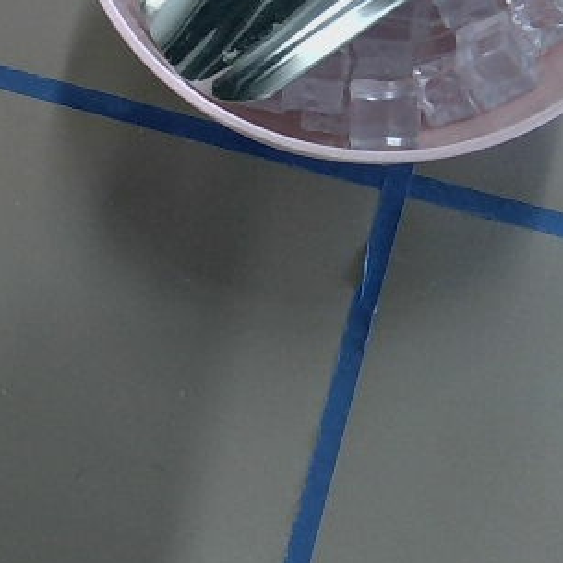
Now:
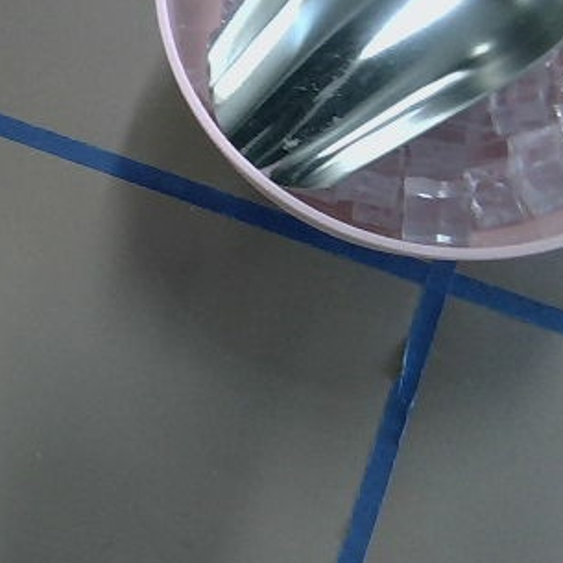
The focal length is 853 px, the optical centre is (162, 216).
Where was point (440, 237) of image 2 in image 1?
[390, 139]
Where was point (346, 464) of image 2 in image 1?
[313, 375]
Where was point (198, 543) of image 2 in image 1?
[171, 464]
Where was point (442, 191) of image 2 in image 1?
[389, 91]
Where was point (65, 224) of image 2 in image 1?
[12, 157]
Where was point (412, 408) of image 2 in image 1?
[377, 315]
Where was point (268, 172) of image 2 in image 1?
[209, 87]
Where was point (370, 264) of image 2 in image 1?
[326, 173]
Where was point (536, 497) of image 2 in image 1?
[505, 392]
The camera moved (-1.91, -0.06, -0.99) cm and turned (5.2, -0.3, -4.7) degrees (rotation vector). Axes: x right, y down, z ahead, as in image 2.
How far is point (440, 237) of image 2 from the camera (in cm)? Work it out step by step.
In image 1: (390, 139)
Lens distortion: small
Without the rotation = (390, 139) rotated by (-5.2, 0.3, 4.7) degrees = (396, 236)
Disparity in x = 396 − 440 = -44 px
Pixels from centre = 396 − 162 = 234 px
Depth = (focal length × move right − pixels from centre × move ahead) / disparity = (853 × (-1.91) − 234 × (-0.99)) / (-44) = (-1629.23 − (-231.66)) / (-44) = -1397.57 / (-44) = 31.8 cm
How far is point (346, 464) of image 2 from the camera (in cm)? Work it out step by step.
In image 1: (313, 375)
Lens distortion: small
Without the rotation = (313, 375) rotated by (-5.2, 0.3, 4.7) degrees = (304, 469)
Disparity in x = 304 − 346 = -42 px
Pixels from centre = 304 − 162 = 142 px
Depth = (focal length × move right − pixels from centre × move ahead) / disparity = (853 × (-1.91) − 142 × (-0.99)) / (-42) = (-1629.23 − (-140.58)) / (-42) = -1488.65 / (-42) = 35.4 cm
